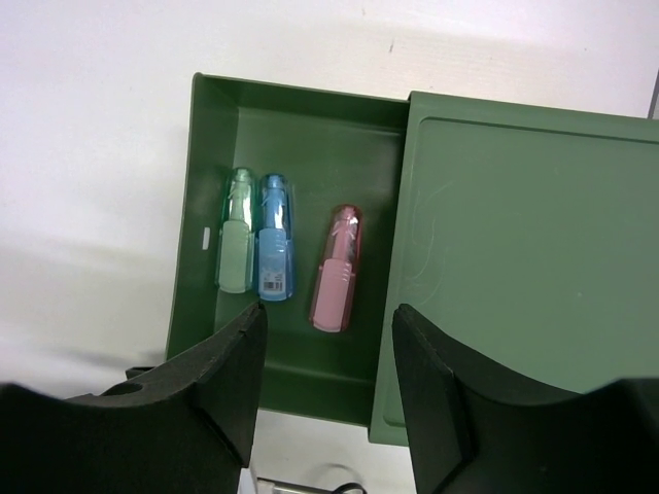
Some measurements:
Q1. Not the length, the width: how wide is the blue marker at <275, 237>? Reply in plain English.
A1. Just about 0.02 m.

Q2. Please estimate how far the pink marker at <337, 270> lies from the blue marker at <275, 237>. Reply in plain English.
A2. That's roughly 0.05 m.

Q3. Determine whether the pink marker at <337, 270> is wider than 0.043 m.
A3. No

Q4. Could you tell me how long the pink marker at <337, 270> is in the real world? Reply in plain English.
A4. My estimate is 0.08 m.

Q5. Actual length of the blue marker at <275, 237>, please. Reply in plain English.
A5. Maybe 0.08 m.

